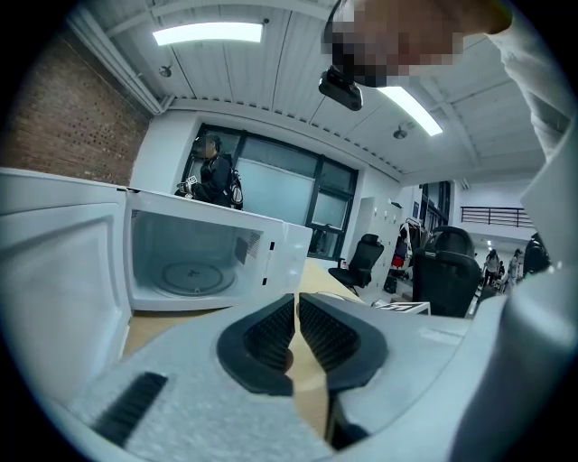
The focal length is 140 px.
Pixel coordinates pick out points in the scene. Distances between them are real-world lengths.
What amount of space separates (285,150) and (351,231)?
2.187 m

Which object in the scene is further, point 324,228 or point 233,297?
point 324,228

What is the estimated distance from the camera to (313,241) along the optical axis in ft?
9.482

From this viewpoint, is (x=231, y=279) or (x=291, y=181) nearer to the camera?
(x=231, y=279)

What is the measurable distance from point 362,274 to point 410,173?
2.885 m

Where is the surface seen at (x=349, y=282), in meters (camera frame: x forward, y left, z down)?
(1.697, -0.776, 0.732)

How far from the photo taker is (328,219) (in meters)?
2.892

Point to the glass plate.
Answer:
(191, 277)

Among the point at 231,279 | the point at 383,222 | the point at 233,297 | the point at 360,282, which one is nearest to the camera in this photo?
the point at 233,297

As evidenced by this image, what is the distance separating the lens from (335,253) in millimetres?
3007

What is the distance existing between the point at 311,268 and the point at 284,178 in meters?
2.204

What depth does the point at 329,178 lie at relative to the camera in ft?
9.248

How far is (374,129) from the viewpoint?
1.791 m

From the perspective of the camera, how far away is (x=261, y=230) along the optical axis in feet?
1.064

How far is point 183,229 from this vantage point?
38.9 cm

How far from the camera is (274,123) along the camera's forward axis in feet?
6.791

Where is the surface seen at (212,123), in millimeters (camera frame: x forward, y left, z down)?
(2082, 1571, -2114)

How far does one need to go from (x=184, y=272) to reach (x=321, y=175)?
9.533 ft
